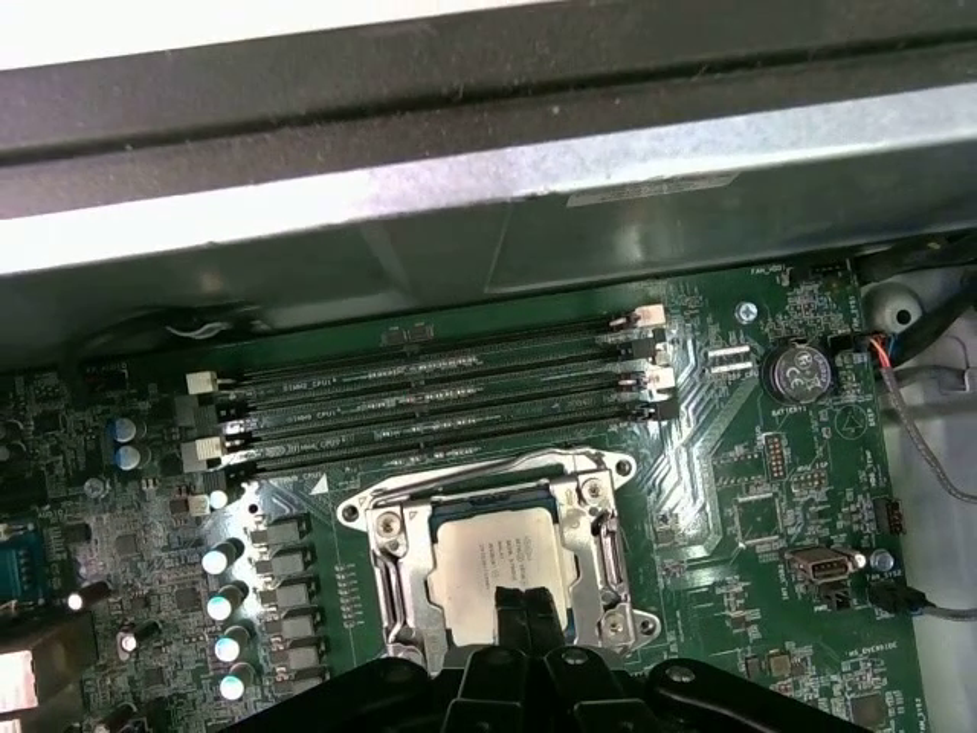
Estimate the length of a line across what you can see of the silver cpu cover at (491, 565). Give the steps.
Actual size ≈ 8.3 cm
Edges: (378, 584), (622, 545)
Apparent size = √((622 - 378)² + (584 - 545)²) = 247 px
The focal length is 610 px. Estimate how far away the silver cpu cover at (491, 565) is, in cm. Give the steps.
Depth = focal length × actual size / apparent size = 610 × 8.3 / 247 = 20.5 cm
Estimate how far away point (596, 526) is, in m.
0.203
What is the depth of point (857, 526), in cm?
21.4
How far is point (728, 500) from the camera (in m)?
0.211
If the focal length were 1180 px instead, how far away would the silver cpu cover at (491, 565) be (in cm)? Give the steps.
Depth = focal length × actual size / apparent size = 1180 × 8.3 / 247 = 39.7 cm
